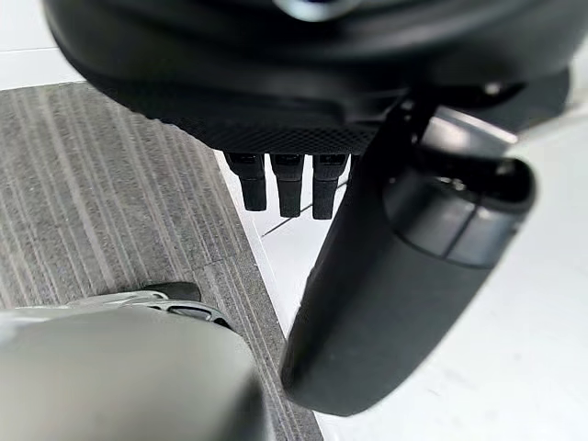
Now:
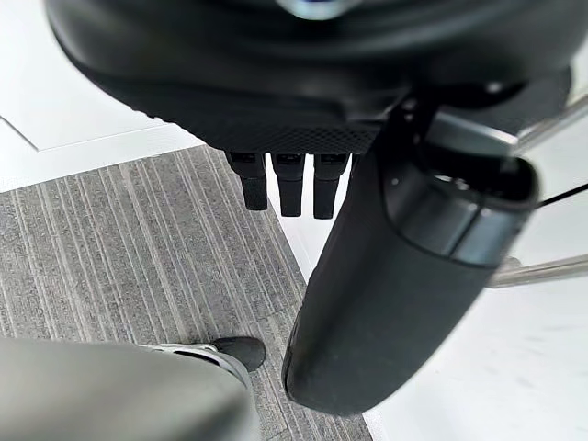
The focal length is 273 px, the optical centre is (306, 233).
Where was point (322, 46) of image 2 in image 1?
on the gripper
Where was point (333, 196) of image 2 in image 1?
on the gripper
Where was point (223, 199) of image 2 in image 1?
[159, 140]
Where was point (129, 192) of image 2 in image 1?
[46, 120]
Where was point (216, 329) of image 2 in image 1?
[147, 275]
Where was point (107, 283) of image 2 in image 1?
[19, 220]
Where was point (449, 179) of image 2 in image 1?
on the gripper
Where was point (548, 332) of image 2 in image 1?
hidden
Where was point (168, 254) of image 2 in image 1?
[92, 193]
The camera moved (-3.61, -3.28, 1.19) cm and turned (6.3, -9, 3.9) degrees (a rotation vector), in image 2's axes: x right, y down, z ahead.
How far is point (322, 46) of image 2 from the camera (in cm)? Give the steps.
Match in image 1: it moves with the camera, so can't triangulate
Depth ≈ 4.1 cm
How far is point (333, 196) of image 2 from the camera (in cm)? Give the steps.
Match in image 1: it moves with the camera, so can't triangulate
Depth ≈ 15.2 cm
